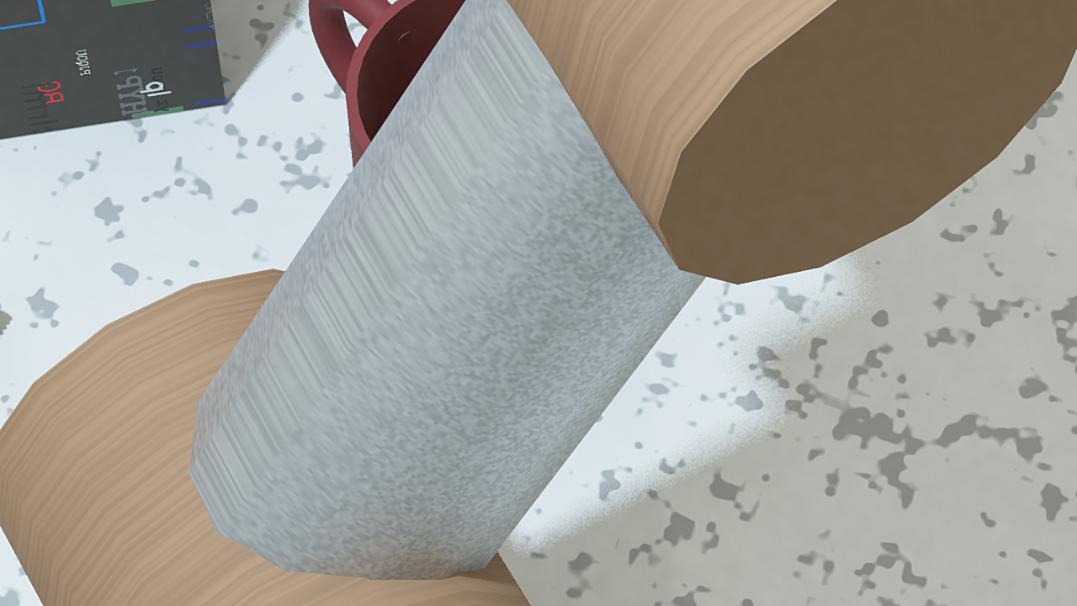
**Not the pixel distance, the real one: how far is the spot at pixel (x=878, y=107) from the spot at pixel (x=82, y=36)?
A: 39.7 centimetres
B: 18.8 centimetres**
A

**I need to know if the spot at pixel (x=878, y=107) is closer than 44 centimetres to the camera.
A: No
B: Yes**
A

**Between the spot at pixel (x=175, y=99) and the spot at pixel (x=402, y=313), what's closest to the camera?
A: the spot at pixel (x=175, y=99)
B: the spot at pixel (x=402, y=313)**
B

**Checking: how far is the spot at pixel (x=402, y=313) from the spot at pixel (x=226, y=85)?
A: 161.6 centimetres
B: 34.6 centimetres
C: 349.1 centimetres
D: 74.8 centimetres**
B

